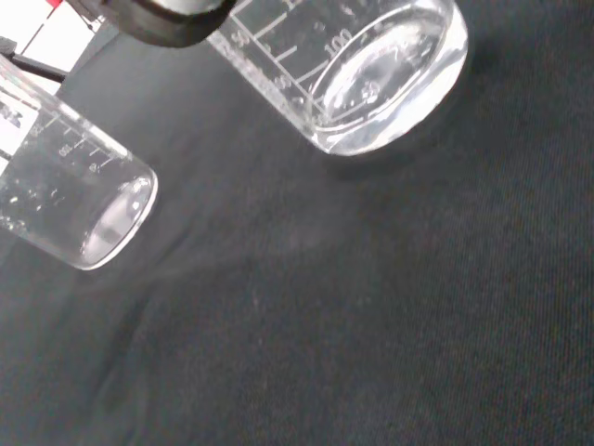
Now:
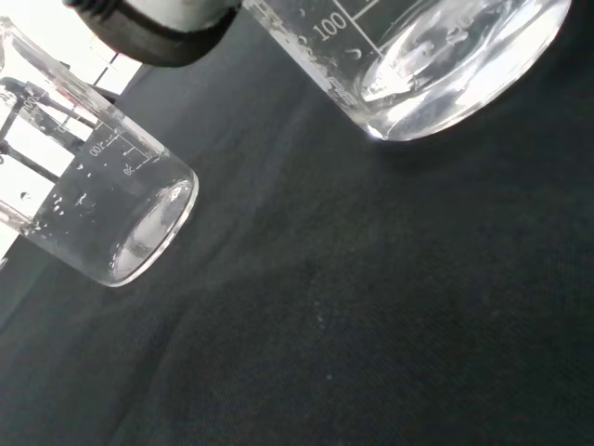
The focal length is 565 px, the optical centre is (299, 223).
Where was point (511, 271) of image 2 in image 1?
[372, 274]
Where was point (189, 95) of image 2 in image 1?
[144, 88]
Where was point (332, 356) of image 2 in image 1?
[262, 328]
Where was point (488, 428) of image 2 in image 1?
[349, 370]
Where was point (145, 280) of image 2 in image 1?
[114, 265]
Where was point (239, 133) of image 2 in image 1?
[193, 138]
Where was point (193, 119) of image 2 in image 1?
[149, 115]
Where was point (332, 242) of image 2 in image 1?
[265, 245]
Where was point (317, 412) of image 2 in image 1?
[252, 365]
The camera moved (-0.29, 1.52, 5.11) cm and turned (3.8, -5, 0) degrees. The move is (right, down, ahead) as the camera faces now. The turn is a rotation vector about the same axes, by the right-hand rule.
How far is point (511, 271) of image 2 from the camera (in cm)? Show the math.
Same point in image 1: (372, 274)
Lens distortion: small
With the camera's turn undone = (372, 274) rotated by (-3.8, 5, 0) degrees = (424, 313)
Parallax in x = 424 - 511 = -87 px
Pixels from centre = 424 - 299 = 125 px
Depth = (focal length · move right - pixels from centre · move ahead) / parallax = (565 · (-0.29) - 125 · 5.11) / (-87) = (-163.85 - 638.75) / (-87) = -802.6 / (-87) = 9.2 cm
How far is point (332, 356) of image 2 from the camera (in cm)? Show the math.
Same point in image 1: (262, 328)
Lens distortion: small
With the camera's turn undone = (262, 328) rotated by (-3.8, 5, 0) degrees = (311, 367)
Parallax in x = 311 - 332 = -21 px
Pixels from centre = 311 - 299 = 12 px
Depth = (focal length · move right - pixels from centre · move ahead) / parallax = (565 · (-0.29) - 12 · 5.11) / (-21) = (-163.85 - 61.32) / (-21) = -225.17 / (-21) = 10.7 cm
